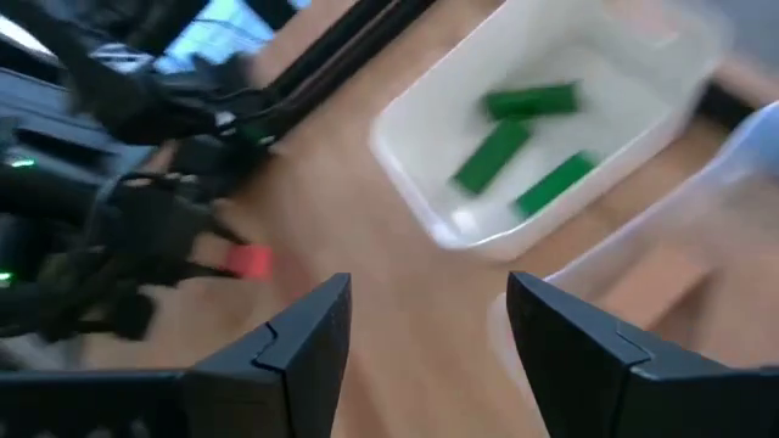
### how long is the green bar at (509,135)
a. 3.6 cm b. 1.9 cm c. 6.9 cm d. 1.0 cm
c. 6.9 cm

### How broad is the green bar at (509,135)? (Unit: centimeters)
2.5 cm

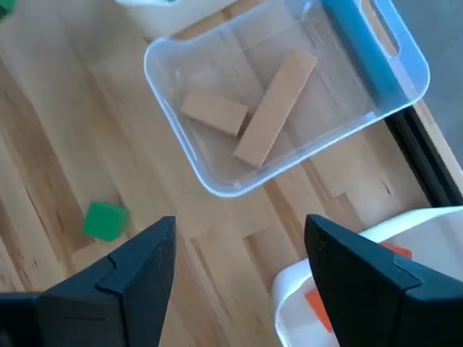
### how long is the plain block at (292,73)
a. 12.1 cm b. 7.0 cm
a. 12.1 cm

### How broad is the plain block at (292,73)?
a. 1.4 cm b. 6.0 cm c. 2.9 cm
c. 2.9 cm

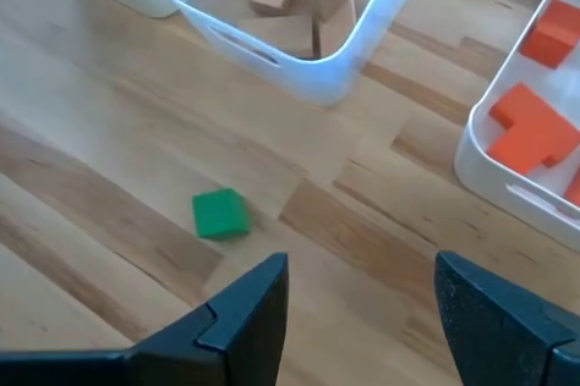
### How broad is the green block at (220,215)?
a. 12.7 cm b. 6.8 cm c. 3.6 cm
c. 3.6 cm

